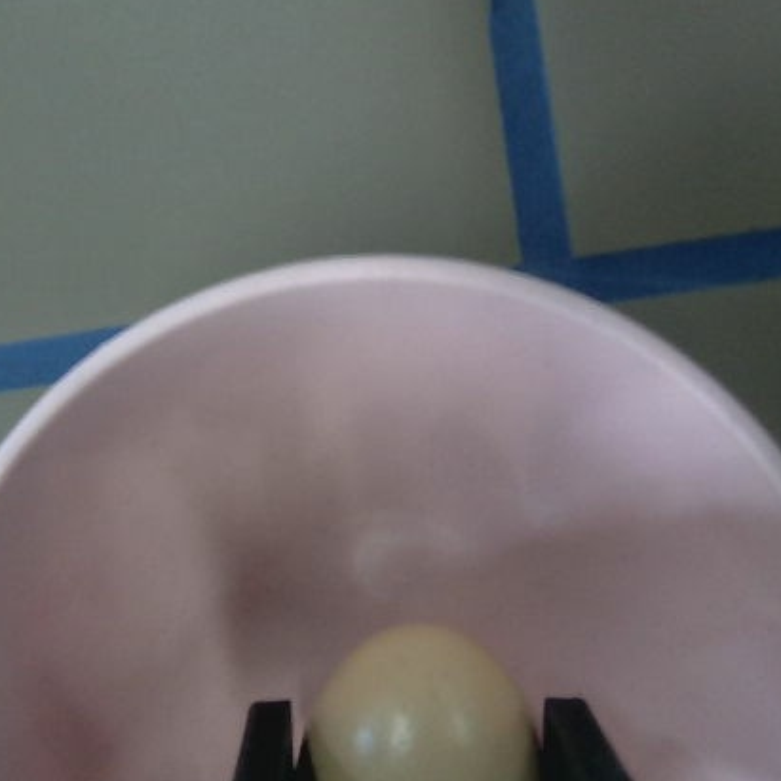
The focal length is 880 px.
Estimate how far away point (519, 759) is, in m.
0.14
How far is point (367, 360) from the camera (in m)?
0.15
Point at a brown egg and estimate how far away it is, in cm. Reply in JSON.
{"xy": [420, 736], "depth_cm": 14.3}
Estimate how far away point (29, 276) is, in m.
0.18
